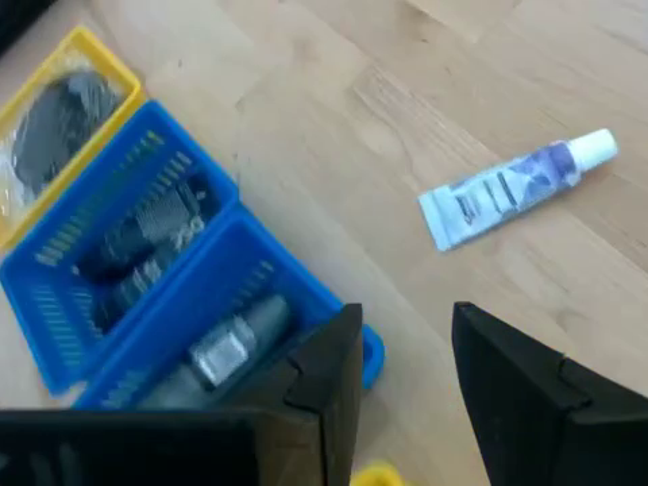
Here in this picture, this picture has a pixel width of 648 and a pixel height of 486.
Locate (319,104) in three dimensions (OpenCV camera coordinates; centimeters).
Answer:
(-0.3, -9.7, 30.8)

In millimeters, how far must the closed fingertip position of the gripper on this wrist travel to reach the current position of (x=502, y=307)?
131

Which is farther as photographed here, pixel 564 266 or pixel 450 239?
pixel 450 239

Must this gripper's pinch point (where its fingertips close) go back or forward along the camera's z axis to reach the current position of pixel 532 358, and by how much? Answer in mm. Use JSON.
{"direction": "back", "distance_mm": 37}

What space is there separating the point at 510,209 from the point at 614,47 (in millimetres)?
115

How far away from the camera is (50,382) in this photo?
25.2cm

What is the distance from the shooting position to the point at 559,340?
7.91 inches

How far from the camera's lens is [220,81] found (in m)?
0.357

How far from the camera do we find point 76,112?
13.29 inches

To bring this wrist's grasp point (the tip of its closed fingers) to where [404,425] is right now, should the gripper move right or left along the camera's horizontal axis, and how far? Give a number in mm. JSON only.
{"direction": "right", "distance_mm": 21}

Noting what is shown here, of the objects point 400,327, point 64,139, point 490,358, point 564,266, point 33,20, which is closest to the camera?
point 490,358

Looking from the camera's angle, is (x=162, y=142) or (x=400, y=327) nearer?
(x=400, y=327)

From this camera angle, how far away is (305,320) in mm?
252

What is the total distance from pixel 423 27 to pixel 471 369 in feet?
0.880

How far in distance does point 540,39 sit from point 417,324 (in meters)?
0.185

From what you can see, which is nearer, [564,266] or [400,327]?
[564,266]

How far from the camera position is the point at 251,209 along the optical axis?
30.4cm

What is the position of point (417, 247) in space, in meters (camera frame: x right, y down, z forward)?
(0.054, 0.003, 0.246)

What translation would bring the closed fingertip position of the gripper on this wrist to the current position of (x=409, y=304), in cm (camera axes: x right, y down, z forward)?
(2.7, 1.4, 13.0)

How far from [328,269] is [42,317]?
180 millimetres

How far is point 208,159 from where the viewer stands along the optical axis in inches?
9.99

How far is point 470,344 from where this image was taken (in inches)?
3.50

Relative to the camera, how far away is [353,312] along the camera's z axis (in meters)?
0.097

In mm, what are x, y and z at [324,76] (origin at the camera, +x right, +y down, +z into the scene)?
(1, -119, 314)

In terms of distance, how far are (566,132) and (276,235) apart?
0.183m

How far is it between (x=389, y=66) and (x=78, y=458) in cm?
29.6

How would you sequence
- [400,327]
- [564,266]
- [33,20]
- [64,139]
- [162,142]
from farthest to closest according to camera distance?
[33,20] → [64,139] → [162,142] → [400,327] → [564,266]
